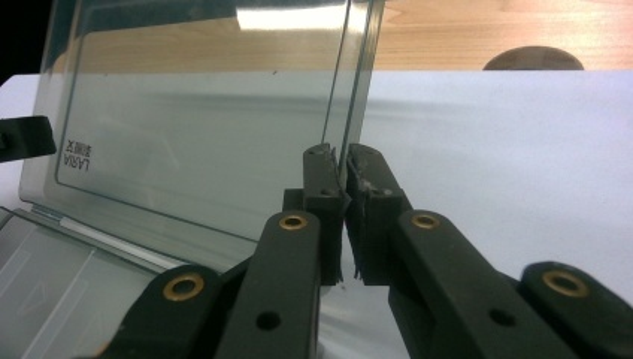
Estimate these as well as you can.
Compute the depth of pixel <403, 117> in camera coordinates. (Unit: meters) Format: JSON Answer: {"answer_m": 0.172}
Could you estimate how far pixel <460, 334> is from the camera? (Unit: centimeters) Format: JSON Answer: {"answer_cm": 4.9}
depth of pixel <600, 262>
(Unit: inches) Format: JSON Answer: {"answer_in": 4.4}
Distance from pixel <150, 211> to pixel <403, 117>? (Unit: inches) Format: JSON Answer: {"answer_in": 6.1}
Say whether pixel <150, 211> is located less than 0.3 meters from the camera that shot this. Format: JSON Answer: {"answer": true}
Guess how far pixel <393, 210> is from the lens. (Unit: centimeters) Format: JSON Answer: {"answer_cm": 8.0}
